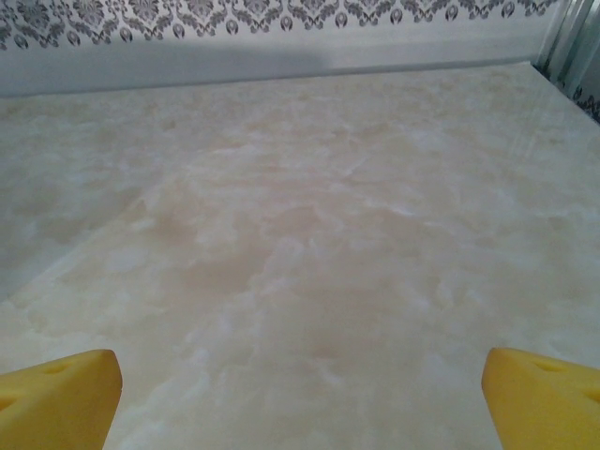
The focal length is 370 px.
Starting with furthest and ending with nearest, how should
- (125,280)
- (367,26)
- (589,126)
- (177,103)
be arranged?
(367,26)
(177,103)
(589,126)
(125,280)

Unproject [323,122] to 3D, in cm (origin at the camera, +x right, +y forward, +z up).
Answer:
(2.1, 33.1, 9.6)

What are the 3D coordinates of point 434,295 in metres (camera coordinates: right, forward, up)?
(0.073, 0.199, -0.036)

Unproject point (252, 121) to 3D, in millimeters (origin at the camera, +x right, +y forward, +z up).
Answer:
(-44, 339, 99)

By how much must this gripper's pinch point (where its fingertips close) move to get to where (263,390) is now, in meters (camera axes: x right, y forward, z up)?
(-0.017, 0.076, -0.039)

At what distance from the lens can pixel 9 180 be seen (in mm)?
296

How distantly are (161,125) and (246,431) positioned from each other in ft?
0.929

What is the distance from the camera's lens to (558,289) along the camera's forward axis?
0.197 m

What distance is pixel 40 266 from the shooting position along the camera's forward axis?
0.753 feet

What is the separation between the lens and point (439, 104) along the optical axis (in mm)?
342

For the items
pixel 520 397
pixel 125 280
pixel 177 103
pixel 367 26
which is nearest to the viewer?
pixel 520 397

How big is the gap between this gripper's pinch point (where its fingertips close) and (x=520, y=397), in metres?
0.050

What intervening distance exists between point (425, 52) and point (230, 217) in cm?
32.2

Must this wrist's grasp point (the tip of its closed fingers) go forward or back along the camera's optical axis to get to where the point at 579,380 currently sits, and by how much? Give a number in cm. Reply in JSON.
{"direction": "back", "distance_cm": 2.1}

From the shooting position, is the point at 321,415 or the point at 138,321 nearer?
the point at 321,415

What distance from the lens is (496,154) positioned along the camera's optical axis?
0.284 meters

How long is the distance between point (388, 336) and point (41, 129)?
369 millimetres

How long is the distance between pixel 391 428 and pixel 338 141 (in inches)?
8.70

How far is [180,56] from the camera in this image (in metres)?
0.422

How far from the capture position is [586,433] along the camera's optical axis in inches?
2.48

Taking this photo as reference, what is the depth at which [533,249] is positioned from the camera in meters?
0.217

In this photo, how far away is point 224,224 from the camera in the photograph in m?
0.247

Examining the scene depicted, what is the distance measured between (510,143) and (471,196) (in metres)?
0.079

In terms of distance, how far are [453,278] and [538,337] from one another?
4.8 cm

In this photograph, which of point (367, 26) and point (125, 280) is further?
point (367, 26)

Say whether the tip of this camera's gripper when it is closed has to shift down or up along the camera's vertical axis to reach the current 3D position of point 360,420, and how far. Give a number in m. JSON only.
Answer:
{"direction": "down", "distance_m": 0.047}

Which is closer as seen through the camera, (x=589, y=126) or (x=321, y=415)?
(x=321, y=415)
